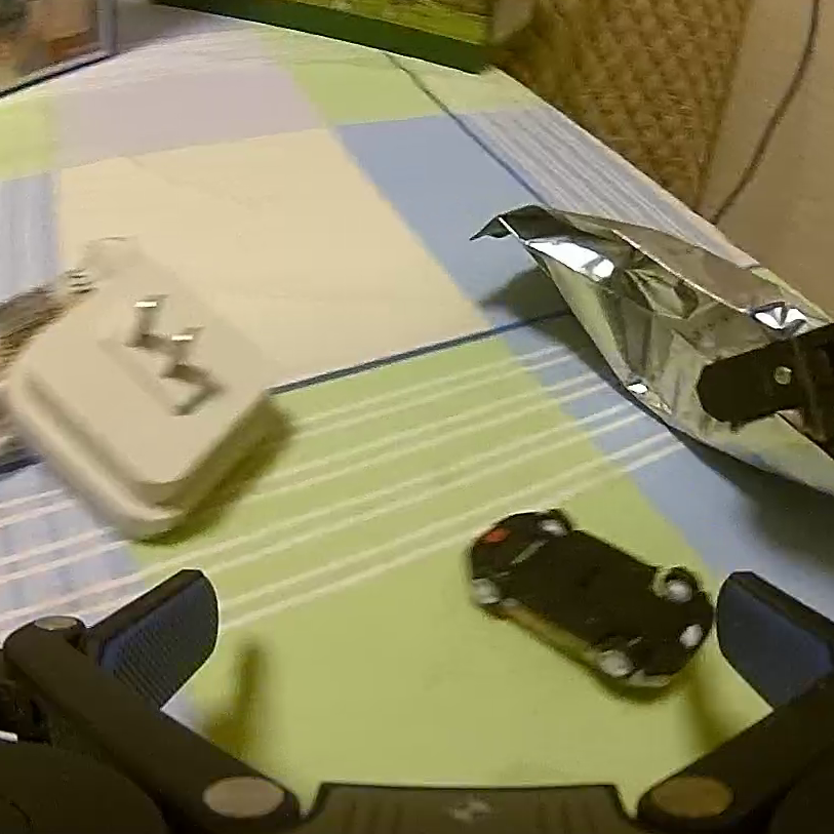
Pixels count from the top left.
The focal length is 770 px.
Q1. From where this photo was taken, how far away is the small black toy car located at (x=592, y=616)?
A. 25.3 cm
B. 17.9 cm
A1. B

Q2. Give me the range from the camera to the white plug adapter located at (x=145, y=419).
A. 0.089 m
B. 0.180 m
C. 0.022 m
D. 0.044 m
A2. B

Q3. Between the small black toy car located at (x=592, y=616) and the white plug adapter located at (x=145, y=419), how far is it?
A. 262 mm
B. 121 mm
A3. B

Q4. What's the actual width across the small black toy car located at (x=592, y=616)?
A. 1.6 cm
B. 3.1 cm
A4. B

